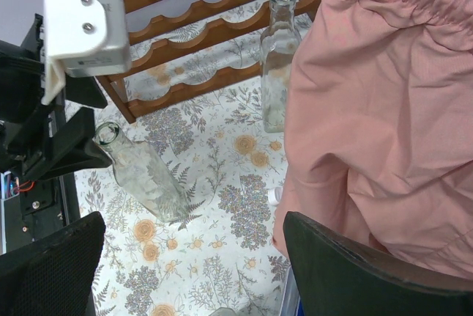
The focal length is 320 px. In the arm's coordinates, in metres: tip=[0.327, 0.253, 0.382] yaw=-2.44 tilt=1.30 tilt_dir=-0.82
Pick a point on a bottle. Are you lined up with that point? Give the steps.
Bottle: at (143, 176)
Where the gripper would land if lowered straight down: (246, 289)
Error right in the image ≈ -0.112 m
Error up in the image ≈ 0.125 m
Image right, in the arm's axes = (cos(yaw), sin(yaw)) = (cos(-2.44), sin(-2.44)) = (-0.764, -0.645)
Image up, in the arm's axes = (-sin(yaw), cos(yaw)) = (0.645, -0.764)
Move = error right · image right + error up · image up = -0.112 · (-0.764, -0.645) + 0.125 · (0.645, -0.764) = (0.166, -0.023) m
Target = tip + move = (0.327, 0.253) + (0.166, -0.023) = (0.493, 0.230) m
Length of the move = √(0.166² + (-0.023)²) = 0.168 m
Lined up (within 0.02 m)? 0.168 ≥ 0.02, so no
